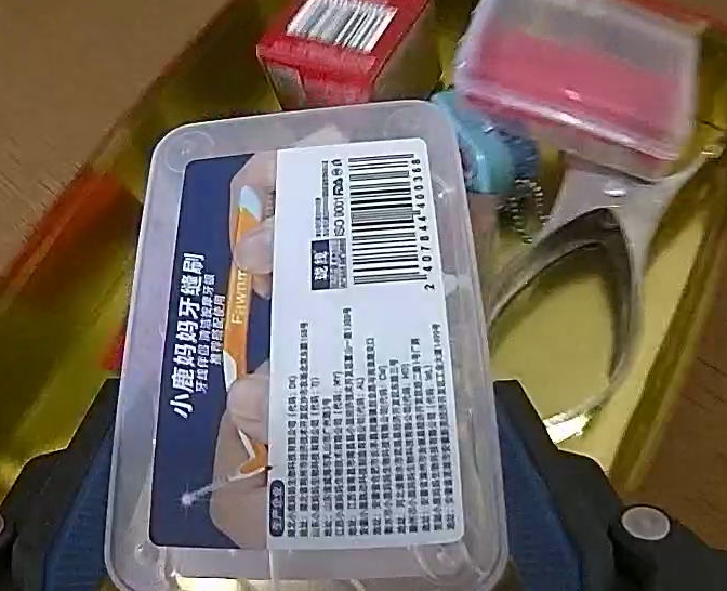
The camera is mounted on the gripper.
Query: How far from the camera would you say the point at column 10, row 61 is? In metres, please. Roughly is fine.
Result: Approximately 0.38 m.
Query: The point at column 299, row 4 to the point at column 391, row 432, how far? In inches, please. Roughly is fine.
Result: roughly 8 in
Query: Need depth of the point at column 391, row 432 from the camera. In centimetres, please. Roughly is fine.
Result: I'd say 10 cm.
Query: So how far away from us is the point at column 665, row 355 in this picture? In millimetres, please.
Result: That's 196 mm.
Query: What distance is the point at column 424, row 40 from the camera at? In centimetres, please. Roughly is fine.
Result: Maybe 23 cm.
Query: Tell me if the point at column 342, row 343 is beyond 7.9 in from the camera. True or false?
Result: false
